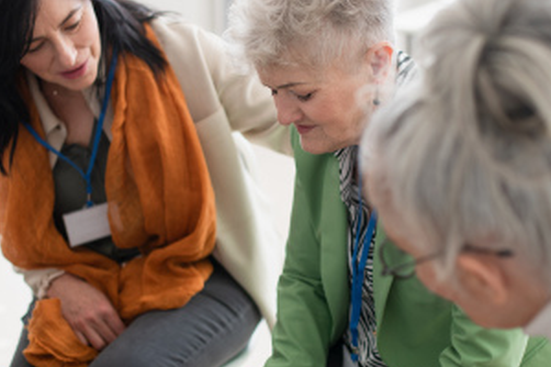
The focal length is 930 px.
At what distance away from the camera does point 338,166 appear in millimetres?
1486

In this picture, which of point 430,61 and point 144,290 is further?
point 144,290

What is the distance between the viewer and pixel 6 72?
5.80ft

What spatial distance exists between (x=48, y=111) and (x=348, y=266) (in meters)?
0.73

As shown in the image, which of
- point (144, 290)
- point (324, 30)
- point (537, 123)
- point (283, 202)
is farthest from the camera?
point (283, 202)

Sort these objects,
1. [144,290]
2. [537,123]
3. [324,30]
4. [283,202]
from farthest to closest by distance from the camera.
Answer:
[283,202]
[144,290]
[324,30]
[537,123]

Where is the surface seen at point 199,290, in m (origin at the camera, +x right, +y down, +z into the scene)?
(-0.15, 0.21, 1.83)

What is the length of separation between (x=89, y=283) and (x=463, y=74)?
1256 millimetres

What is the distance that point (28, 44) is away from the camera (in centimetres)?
173

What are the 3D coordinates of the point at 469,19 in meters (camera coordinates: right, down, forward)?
(0.16, -0.14, 0.78)

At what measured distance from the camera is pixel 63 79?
1.80 metres

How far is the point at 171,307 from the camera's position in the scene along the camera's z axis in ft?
5.86

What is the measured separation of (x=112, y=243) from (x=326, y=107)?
0.71 metres

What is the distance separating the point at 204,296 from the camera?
6.01 ft

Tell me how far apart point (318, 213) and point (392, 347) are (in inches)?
10.8

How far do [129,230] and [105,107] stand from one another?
250mm

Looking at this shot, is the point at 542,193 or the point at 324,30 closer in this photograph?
the point at 542,193

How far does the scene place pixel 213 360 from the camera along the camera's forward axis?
5.77 ft

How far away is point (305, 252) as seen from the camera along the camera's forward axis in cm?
161

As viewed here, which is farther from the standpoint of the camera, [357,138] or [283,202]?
[283,202]

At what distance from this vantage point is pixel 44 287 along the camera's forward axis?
1.87 metres

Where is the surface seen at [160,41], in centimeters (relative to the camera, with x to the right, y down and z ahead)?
(-23, -29, 194)

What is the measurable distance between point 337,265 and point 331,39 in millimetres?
366
